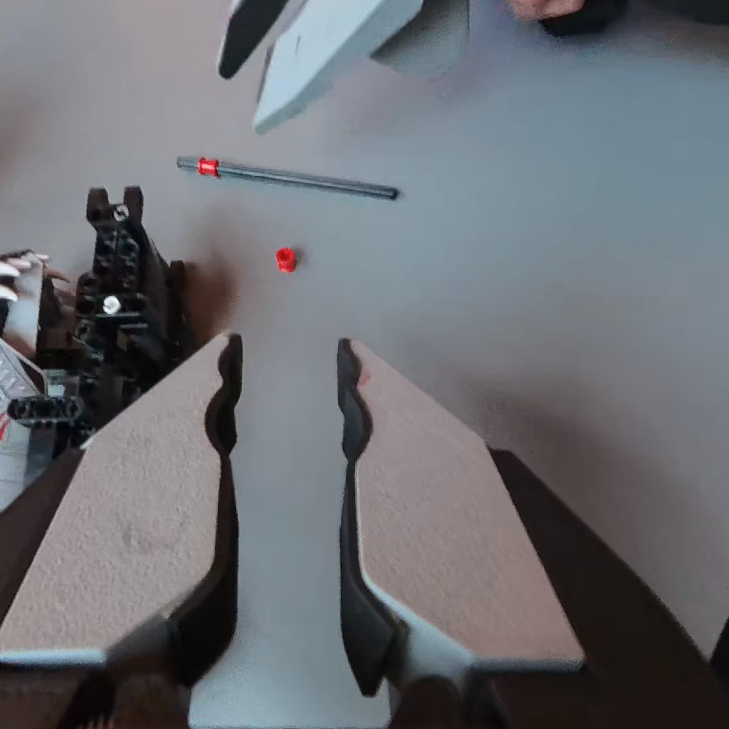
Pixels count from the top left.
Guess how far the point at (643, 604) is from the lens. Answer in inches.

Approx. 2.9 in

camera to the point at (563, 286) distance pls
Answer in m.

Approx. 0.226 m

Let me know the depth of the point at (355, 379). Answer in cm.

Approx. 11.6 cm

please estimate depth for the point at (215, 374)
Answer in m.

Approx. 0.111 m

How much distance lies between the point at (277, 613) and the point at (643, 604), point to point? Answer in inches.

Approx. 5.5 in

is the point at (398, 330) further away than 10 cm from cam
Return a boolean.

True

